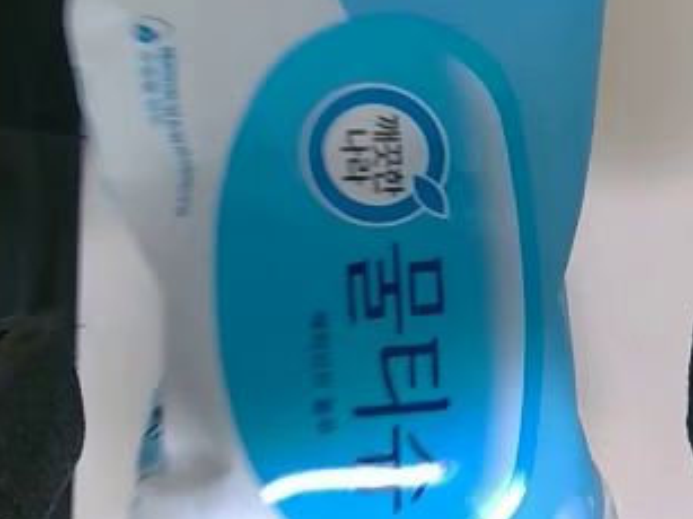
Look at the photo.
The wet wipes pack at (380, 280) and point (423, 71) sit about 29 mm from each other.
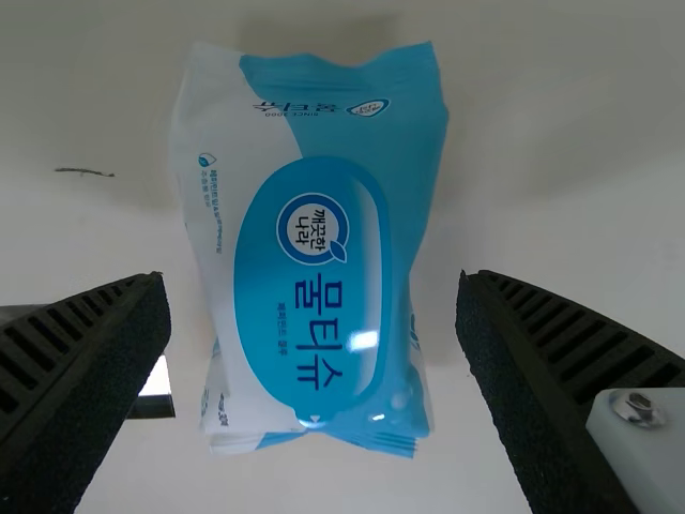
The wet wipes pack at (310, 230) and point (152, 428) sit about 148 mm from each other.
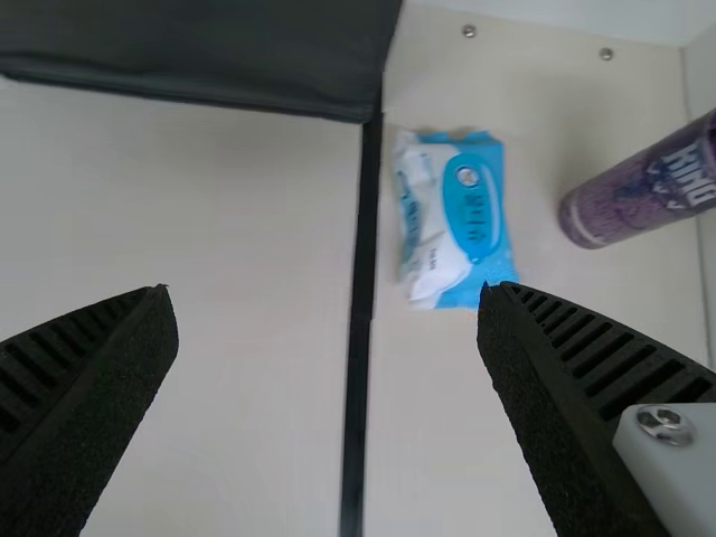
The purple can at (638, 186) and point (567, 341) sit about 262 mm from each other.
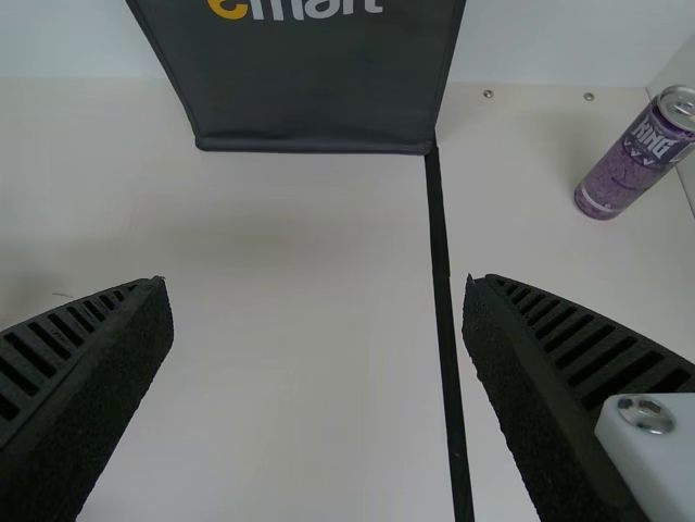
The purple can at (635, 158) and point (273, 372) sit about 410 mm from each other.
